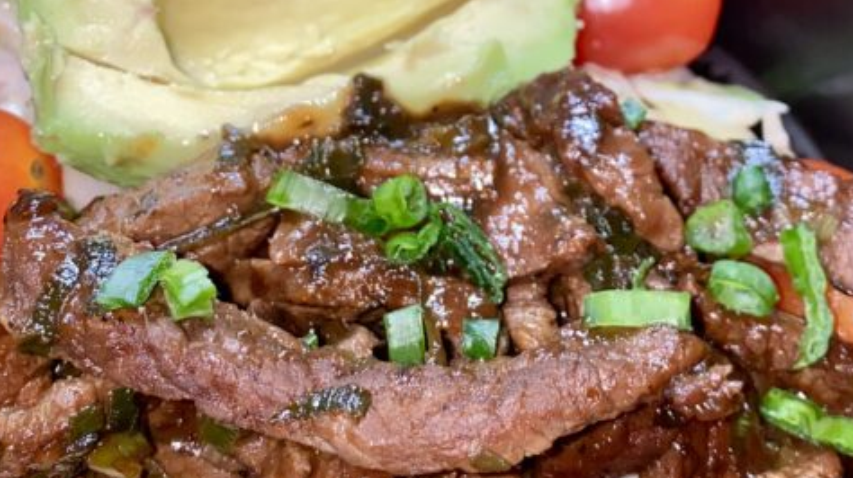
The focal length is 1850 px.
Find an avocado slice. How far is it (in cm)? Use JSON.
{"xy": [195, 117], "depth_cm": 22.2}
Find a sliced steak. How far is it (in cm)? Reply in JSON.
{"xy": [323, 381], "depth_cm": 19.8}
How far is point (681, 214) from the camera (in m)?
0.220
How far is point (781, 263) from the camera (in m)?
0.217
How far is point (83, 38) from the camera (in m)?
0.221
